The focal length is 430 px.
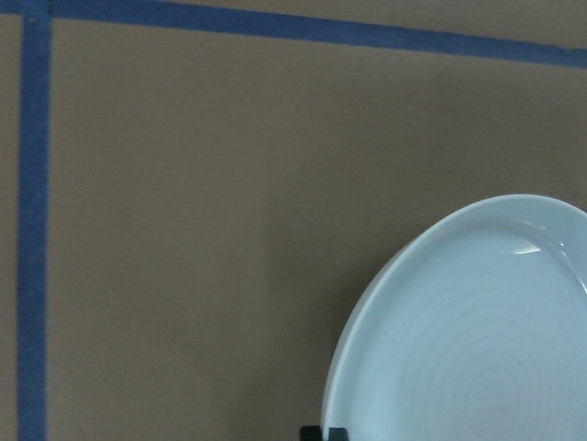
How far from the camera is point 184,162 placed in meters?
0.18

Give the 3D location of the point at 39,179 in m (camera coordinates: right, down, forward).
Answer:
(-0.097, -0.019, 0.166)

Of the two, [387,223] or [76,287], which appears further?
[387,223]

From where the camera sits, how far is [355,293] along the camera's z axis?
0.653ft

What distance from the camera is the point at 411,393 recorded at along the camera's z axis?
18.0 cm

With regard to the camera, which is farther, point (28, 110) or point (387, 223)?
point (387, 223)

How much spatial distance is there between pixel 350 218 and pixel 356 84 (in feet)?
0.20

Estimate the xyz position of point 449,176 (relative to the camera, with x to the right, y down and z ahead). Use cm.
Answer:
(7.6, -2.5, 20.9)

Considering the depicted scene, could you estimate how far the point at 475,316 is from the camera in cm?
18.7

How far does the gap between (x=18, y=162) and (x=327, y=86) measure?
0.423 feet

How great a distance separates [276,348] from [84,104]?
0.419 feet

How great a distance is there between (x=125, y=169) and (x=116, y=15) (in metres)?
0.06

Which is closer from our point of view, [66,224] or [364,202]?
[66,224]

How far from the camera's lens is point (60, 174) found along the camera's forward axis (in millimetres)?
168

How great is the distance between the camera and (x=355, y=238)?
19.8 cm

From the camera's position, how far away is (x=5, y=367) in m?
0.17

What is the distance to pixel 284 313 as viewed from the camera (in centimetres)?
19.1

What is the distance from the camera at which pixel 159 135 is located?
17.6 centimetres

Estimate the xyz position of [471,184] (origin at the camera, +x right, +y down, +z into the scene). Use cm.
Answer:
(8.8, -2.2, 21.2)

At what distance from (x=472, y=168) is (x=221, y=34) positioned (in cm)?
13.2
